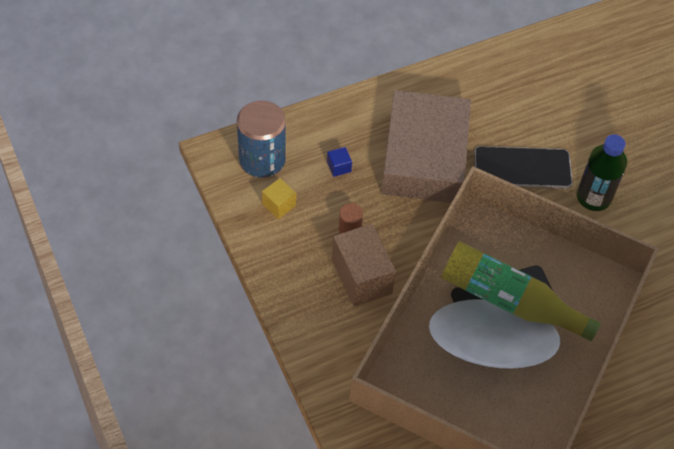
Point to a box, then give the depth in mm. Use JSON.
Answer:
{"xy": [363, 264], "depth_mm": 1764}

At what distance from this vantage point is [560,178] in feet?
6.337

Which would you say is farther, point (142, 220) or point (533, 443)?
point (142, 220)

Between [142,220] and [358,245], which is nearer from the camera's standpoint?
[358,245]

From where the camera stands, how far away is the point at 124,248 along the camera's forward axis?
2913mm

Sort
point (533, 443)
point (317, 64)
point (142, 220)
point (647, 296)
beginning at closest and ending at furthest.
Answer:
point (533, 443), point (647, 296), point (142, 220), point (317, 64)

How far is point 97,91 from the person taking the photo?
3.155 m

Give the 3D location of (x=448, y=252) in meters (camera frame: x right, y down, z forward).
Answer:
(0.170, 0.042, 1.859)

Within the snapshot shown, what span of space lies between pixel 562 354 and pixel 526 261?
0.526 ft

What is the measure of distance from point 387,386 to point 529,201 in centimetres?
36.0

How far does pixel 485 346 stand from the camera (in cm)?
172.6

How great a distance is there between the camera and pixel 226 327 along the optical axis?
2.812 meters

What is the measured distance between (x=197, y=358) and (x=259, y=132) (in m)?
1.053

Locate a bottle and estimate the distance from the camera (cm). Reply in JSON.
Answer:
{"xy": [602, 174], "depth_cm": 182.9}

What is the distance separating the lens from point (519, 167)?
1.940 metres

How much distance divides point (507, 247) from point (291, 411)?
3.250 ft

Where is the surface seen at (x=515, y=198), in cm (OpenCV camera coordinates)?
(27.1, -4.0, 185.8)

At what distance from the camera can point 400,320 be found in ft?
5.888

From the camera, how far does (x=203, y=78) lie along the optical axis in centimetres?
318.9
